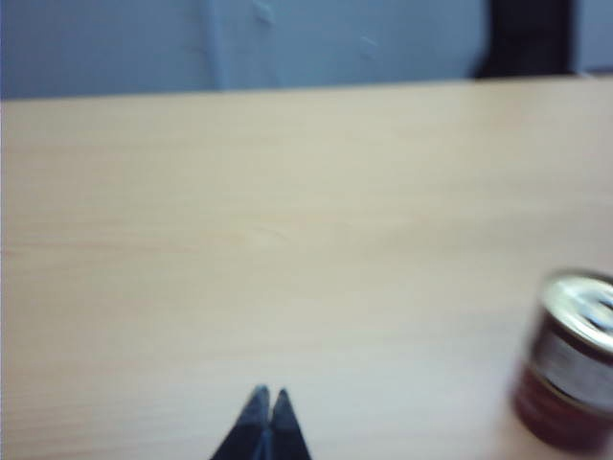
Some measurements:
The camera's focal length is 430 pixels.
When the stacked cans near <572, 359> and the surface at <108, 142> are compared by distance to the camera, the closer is the stacked cans near <572, 359>.
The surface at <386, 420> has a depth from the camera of 237 mm.
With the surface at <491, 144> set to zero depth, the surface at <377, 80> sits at 1588 mm.
